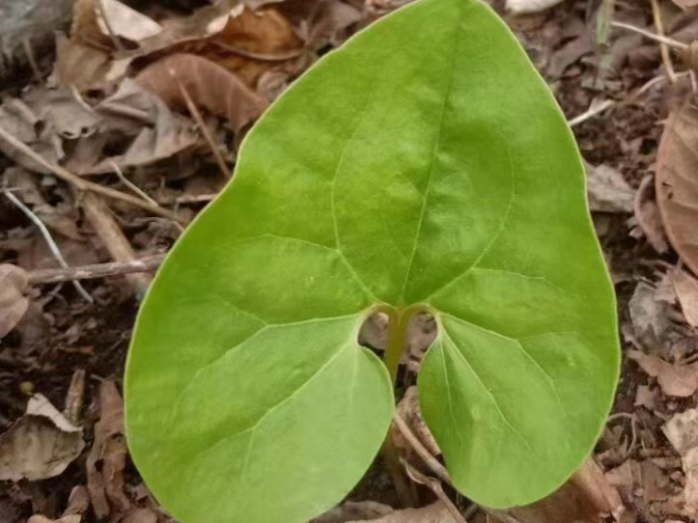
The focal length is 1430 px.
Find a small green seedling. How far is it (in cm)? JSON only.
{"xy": [396, 243], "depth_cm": 24.9}
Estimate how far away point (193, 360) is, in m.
0.242
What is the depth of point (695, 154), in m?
0.319
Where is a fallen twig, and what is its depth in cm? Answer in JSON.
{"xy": [95, 271], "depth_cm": 29.8}
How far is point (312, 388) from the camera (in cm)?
24.8
